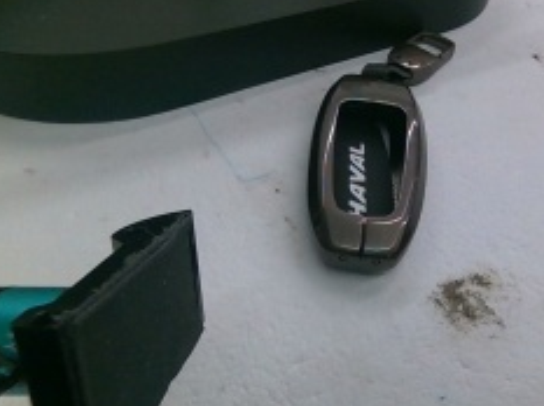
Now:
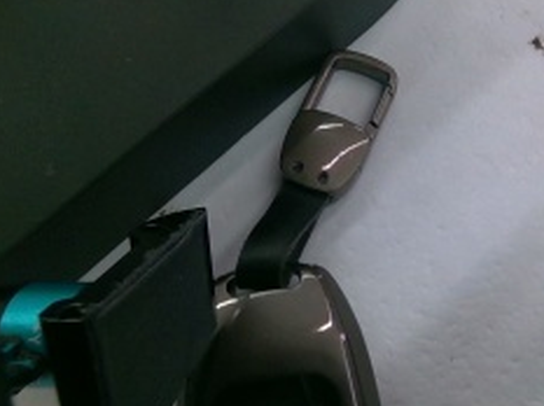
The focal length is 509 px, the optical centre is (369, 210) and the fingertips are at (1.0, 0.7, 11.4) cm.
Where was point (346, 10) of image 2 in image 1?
[432, 8]
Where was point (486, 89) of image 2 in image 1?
[501, 66]
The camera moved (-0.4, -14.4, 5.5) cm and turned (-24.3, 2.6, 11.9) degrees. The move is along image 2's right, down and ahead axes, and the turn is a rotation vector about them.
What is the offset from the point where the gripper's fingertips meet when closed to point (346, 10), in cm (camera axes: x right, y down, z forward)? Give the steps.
Same point in image 1: (432, 8)
Lens distortion: small
With the camera's turn undone = (432, 8) rotated by (24.3, -2.6, -11.9) degrees = (341, -324)
Parallax in y = -324 − 10 = -334 px
Pixels from centre = -324 − 210 = -534 px
Depth = (focal length × move down − pixels from centre × move ahead) ÷ parallax = (509 × (-14.4) − (-534) × 5.5) ÷ (-334) = (-7329.6 − (-2937)) ÷ (-334) = -4392.6 ÷ (-334) = 13.2 cm
Right of the camera = (x − centre x) × depth ÷ focal length = (346 − 369) × 13.2 ÷ 509 = -0.6 cm
Down from the camera = (y − centre y) × depth ÷ focal length = (10 − 210) × 13.2 ÷ 509 = -5.2 cm
Offset = (right, down, depth) − fingertips = (-0.6, -5.2, 13.2) − (1.0, 0.7, 11.4) = (-1.6, -5.9, 1.8) cm
Is that point where the fingertips would close? no
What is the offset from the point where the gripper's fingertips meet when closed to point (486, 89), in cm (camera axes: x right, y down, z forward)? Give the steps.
Same point in image 1: (501, 66)
Lens distortion: small
With the camera's turn undone = (501, 66) rotated by (24.3, -2.6, -11.9) degrees = (441, -245)
Parallax in y = -245 − 89 = -334 px
Pixels from centre = -245 − 210 = -455 px
Depth = (focal length × move down − pixels from centre × move ahead) ÷ parallax = (509 × (-14.4) − (-455) × 5.5) ÷ (-334) = (-7329.6 − (-2502.5)) ÷ (-334) = -4827.1 ÷ (-334) = 14.5 cm
Right of the camera = (x − centre x) × depth ÷ focal length = (486 − 369) × 14.5 ÷ 509 = 3.3 cm
Down from the camera = (y − centre y) × depth ÷ focal length = (89 − 210) × 14.5 ÷ 509 = -3.4 cm
Offset = (right, down, depth) − fingertips = (3.3, -3.4, 14.5) − (1.0, 0.7, 11.4) = (2.3, -4.1, 3.1) cm
Is that point where the fingertips would close? no
